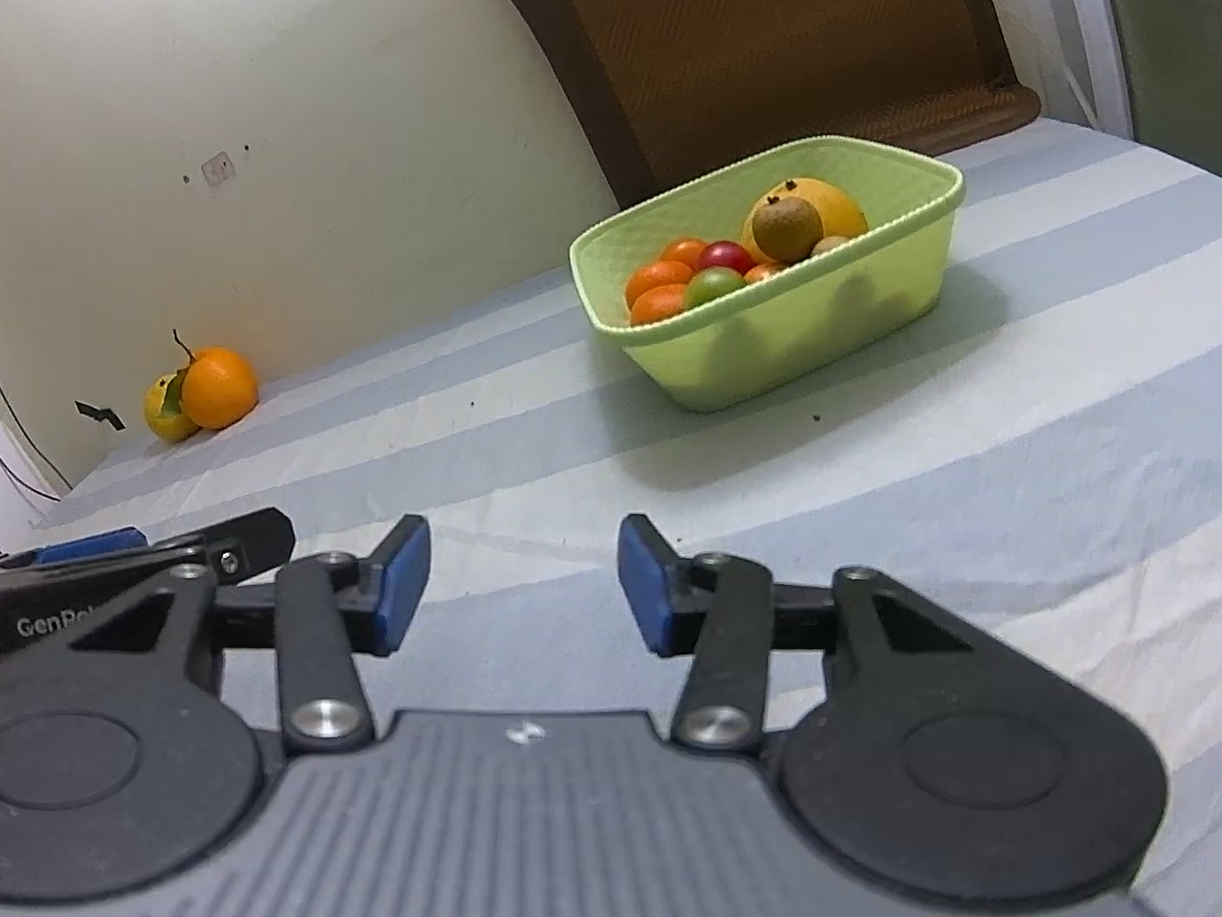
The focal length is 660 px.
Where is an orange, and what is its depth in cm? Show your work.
Location: (651, 275)
Opposite edges: (625, 292), (686, 264)
Size in the image = sqrt((686 - 625)**2 + (292 - 264)**2) = 67 px
Physical size ~ 3.4 cm
Distance from the camera = focal length * physical size / size in the image = 660 * 3.4 / 67 = 33.5 cm
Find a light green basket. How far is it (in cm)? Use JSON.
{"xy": [774, 330], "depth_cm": 23.6}
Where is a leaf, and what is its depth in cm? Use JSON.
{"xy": [174, 386], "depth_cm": 57.5}
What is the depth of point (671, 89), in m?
0.467
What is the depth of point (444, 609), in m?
0.241
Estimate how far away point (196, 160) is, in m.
0.550
